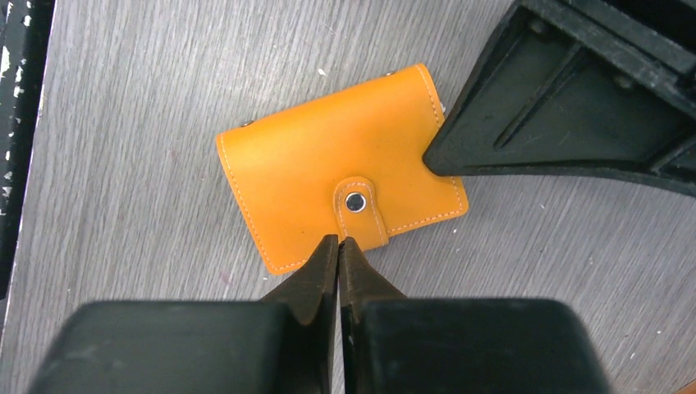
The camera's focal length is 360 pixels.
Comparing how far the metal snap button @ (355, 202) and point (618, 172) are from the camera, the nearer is point (618, 172).
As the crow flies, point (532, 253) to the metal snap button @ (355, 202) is 4.6 inches.
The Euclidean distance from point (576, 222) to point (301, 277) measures 7.1 inches.
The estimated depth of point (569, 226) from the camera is 8.0 inches.
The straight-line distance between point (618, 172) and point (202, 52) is 7.1 inches.
